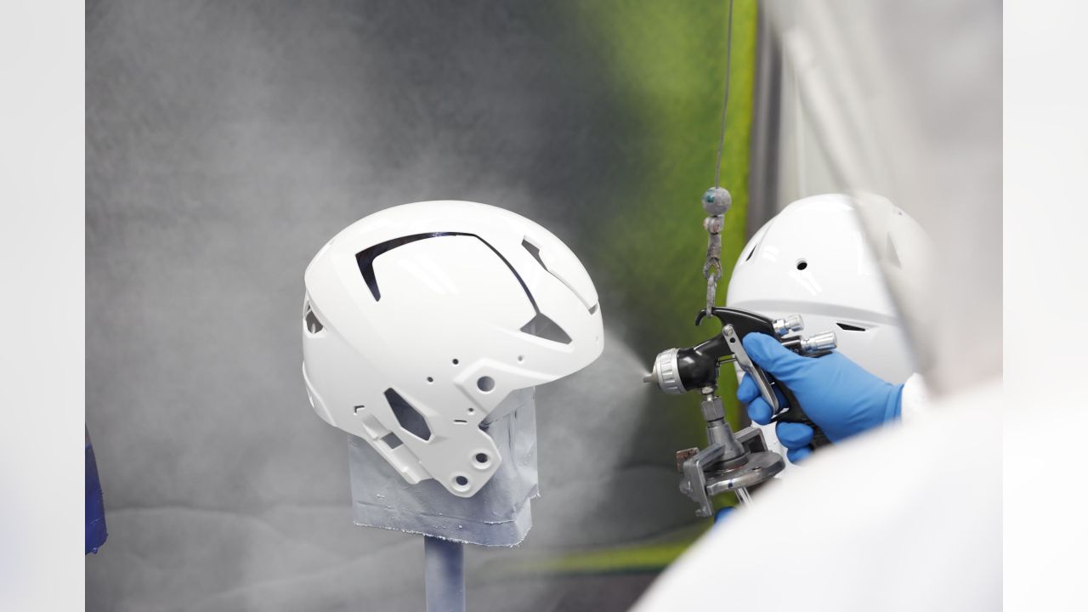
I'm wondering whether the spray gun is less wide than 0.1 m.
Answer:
no
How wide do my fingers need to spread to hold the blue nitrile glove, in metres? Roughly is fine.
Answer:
around 0.10 m
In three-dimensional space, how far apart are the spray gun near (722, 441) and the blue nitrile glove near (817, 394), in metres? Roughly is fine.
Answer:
around 0.11 m
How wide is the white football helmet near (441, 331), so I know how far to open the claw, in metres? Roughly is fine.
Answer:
around 0.23 m
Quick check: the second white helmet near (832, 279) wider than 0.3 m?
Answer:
no
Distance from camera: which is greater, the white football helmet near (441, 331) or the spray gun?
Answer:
the spray gun
